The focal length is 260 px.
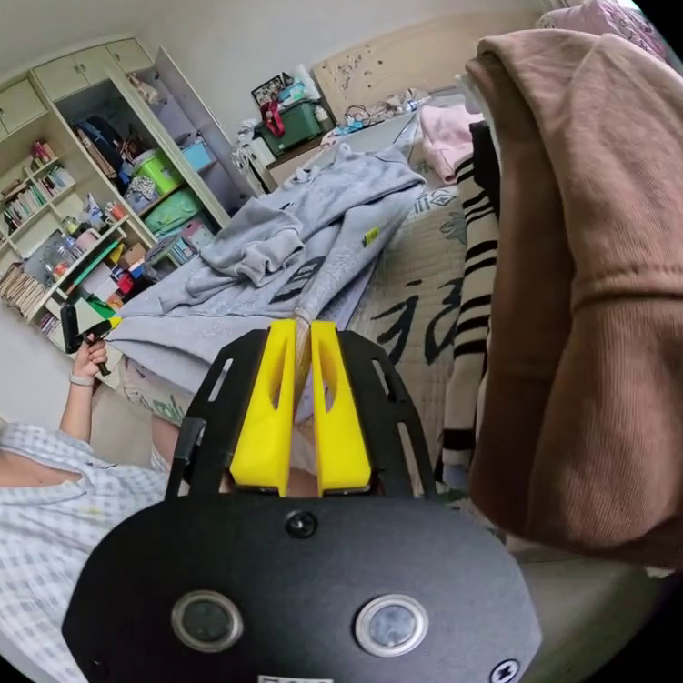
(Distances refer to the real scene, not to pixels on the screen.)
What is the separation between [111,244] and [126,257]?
232 mm

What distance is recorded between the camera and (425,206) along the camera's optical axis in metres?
0.404

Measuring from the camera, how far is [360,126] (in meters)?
1.539

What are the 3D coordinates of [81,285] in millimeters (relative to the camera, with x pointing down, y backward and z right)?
(-516, -1604, -2489)

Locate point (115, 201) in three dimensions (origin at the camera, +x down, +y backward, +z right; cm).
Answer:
(-136.1, -161.6, -217.0)

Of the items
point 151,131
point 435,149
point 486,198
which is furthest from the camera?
point 151,131

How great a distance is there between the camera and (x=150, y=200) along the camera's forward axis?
6.362 feet

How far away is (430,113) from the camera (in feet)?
1.693

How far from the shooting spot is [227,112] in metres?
2.003

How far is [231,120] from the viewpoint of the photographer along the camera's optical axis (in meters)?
2.081

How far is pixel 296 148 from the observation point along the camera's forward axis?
2.007 m

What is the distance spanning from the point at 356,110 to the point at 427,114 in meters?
1.627

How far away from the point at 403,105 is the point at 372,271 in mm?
1933

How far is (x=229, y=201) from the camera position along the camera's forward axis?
2914 mm

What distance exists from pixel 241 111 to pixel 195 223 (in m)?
1.438

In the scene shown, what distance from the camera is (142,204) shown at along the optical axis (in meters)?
1.883

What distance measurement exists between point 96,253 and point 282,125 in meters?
2.229

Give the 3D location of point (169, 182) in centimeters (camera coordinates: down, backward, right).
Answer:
(-175.8, -206.3, -185.1)

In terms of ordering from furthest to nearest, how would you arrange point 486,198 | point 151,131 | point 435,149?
point 151,131
point 435,149
point 486,198

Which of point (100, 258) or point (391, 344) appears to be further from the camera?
point (100, 258)

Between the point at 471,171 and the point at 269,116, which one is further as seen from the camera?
the point at 269,116

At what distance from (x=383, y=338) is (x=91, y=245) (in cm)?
276.9
